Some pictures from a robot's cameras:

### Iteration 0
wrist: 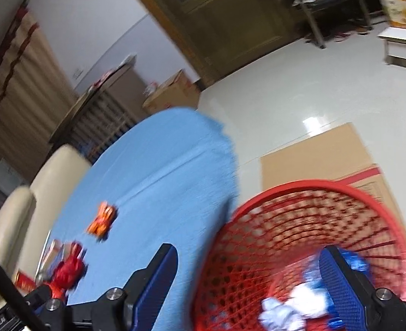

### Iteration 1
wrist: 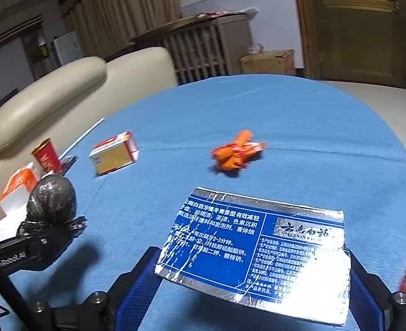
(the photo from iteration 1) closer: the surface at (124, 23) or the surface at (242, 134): surface at (242, 134)
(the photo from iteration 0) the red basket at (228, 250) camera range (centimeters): 28.6

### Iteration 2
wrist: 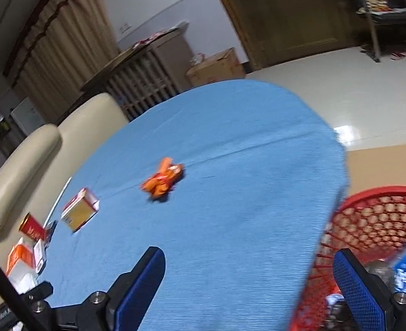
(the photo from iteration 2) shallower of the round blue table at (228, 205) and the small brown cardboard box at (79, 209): round blue table
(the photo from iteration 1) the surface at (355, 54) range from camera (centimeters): 185.6
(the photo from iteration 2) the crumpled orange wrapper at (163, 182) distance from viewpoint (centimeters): 35.1
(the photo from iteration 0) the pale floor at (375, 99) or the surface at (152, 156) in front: surface at (152, 156)
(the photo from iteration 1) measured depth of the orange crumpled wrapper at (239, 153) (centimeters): 30.5
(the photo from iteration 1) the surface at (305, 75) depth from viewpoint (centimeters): 227.5
